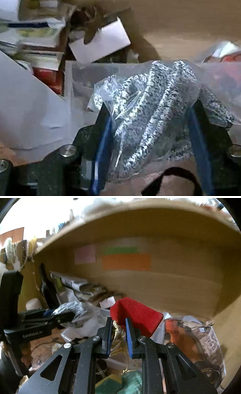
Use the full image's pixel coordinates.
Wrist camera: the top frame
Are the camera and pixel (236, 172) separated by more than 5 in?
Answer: no
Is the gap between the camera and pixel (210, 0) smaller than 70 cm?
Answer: yes
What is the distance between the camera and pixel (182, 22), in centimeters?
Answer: 34.4 cm
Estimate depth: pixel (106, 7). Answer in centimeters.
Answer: 31.3 cm
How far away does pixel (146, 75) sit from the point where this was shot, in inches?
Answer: 4.6 in
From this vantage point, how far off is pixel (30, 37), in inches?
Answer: 8.2 in
